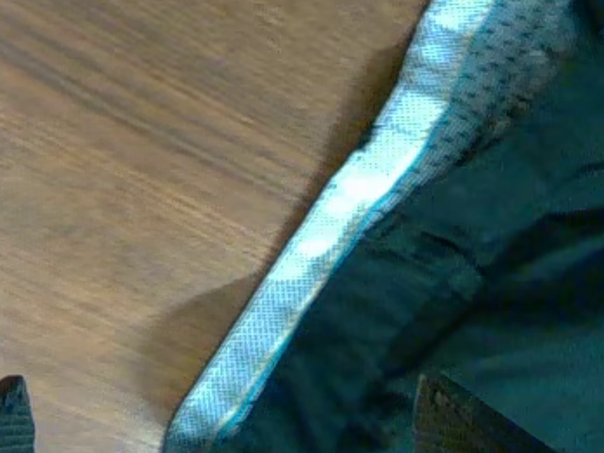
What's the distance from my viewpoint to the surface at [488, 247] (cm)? Close to 23.7 cm.
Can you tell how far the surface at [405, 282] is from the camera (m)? I'd estimate 0.230 m.
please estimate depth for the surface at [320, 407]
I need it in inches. 9.1 in.
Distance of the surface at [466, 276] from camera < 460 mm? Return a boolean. true
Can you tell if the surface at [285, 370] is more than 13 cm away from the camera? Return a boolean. true
